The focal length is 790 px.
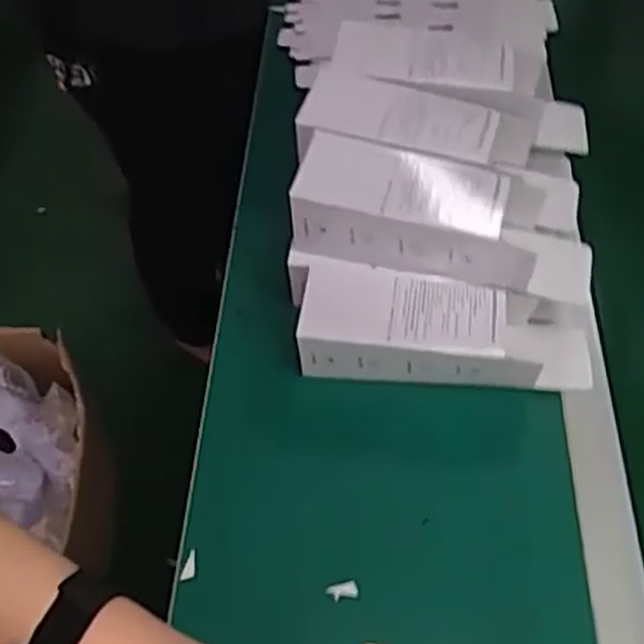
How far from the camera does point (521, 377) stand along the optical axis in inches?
25.07

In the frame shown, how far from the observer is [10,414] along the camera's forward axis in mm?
1059

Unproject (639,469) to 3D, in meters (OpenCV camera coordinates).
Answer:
(0.460, 0.214, 1.117)

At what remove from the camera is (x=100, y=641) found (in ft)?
1.269

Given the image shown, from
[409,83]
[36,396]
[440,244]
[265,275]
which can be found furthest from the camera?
[36,396]

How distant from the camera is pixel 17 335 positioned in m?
1.130

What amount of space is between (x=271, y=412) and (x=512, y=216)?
10.60 inches

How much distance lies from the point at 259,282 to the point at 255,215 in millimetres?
81

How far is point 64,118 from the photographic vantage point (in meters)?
1.822

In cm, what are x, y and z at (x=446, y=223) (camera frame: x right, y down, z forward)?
(9.5, -7.5, 59.9)

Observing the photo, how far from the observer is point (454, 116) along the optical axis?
0.655 m

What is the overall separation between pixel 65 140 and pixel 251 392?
1319mm

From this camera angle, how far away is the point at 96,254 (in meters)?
1.854

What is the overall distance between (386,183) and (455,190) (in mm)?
54

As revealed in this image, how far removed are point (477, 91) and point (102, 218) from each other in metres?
1.319

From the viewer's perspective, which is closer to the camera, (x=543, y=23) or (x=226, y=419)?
(x=226, y=419)

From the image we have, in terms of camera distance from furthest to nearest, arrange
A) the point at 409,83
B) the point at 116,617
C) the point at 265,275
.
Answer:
the point at 265,275
the point at 409,83
the point at 116,617

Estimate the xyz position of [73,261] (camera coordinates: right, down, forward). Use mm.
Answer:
(-565, -137, 1863)

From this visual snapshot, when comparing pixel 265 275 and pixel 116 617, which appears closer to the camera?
pixel 116 617

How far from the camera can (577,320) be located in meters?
0.688

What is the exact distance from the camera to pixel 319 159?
2.060 feet

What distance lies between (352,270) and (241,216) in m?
0.195

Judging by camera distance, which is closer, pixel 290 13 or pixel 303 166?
pixel 303 166
